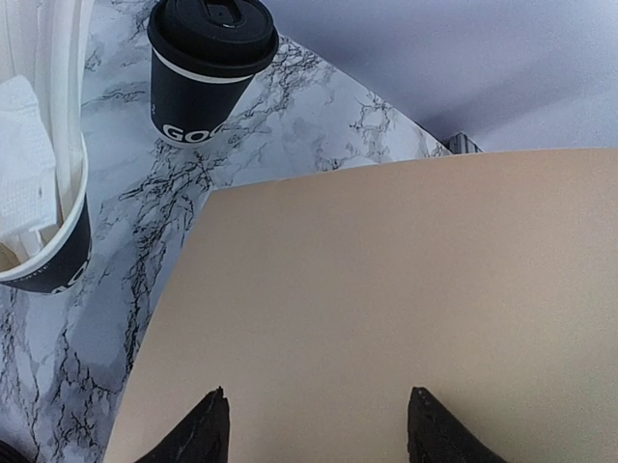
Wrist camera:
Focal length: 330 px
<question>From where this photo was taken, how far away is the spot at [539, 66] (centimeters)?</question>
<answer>Close to 35.9cm.</answer>
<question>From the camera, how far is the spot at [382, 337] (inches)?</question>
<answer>Maybe 4.5in.</answer>
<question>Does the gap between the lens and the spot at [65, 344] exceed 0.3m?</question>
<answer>nope</answer>
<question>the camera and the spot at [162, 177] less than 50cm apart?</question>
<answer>yep</answer>
